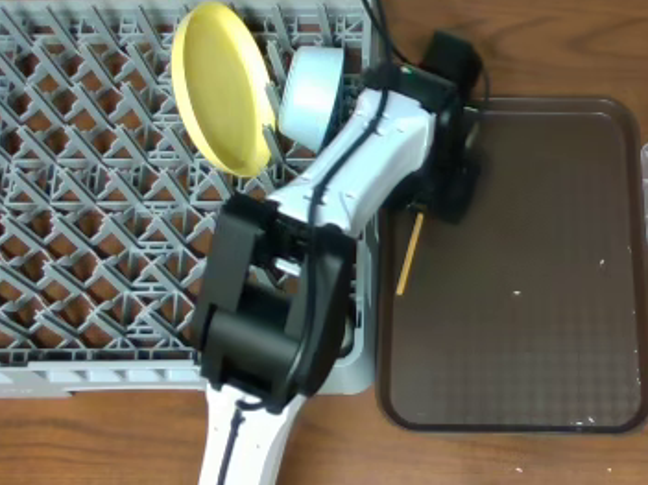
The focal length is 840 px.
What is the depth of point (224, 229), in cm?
55.4
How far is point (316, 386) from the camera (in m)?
0.602
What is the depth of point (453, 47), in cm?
77.9
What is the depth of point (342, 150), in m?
0.624
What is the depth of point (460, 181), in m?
0.874
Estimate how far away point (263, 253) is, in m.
0.597
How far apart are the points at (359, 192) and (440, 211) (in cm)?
28.9
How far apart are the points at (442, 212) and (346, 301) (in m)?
0.318
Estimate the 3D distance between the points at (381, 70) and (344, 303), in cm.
22.7
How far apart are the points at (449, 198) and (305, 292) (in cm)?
34.7
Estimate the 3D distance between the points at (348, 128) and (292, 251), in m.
0.120
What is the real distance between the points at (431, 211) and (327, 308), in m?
0.353
